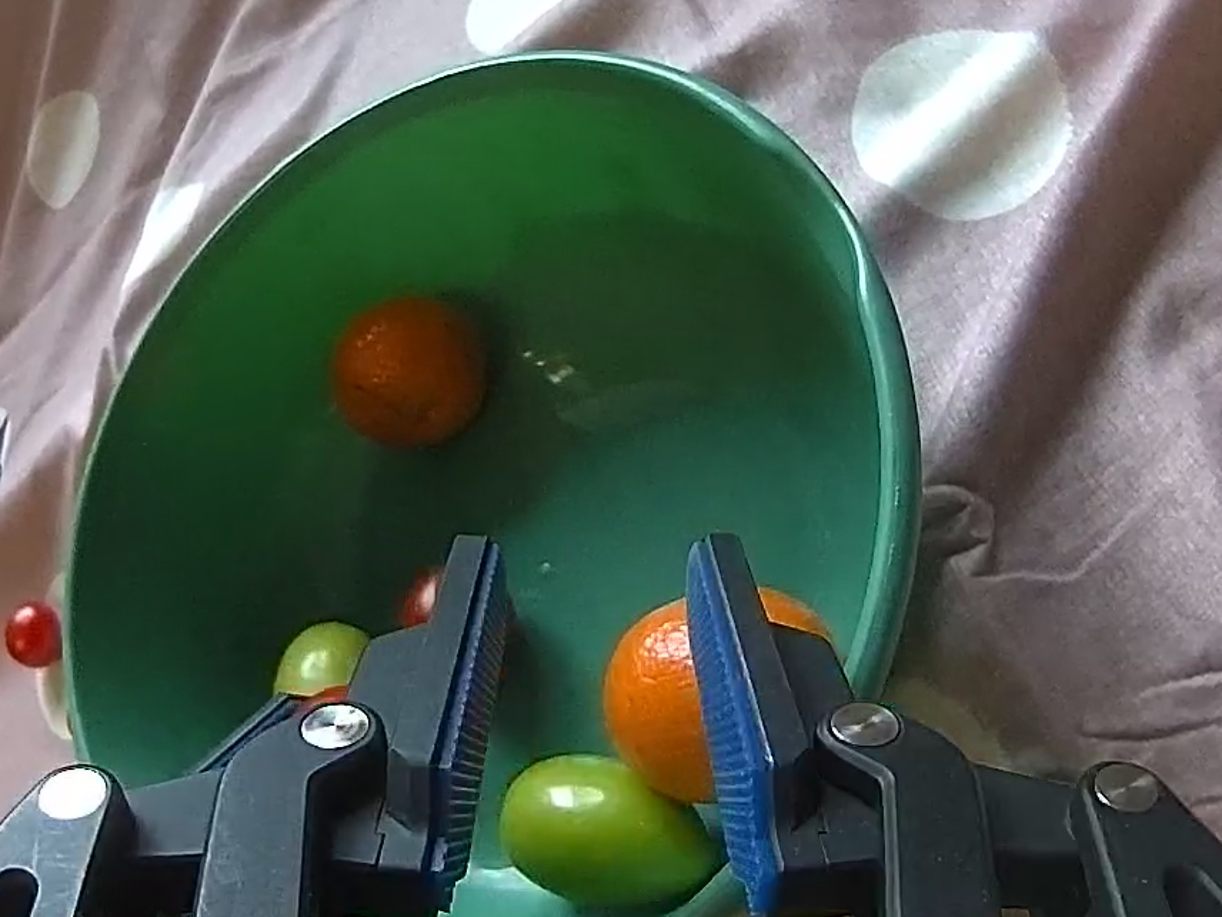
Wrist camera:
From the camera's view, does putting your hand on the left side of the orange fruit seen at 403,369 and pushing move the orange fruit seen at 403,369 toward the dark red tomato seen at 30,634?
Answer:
No
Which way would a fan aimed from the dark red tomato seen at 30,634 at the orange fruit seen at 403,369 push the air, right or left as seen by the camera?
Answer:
Right
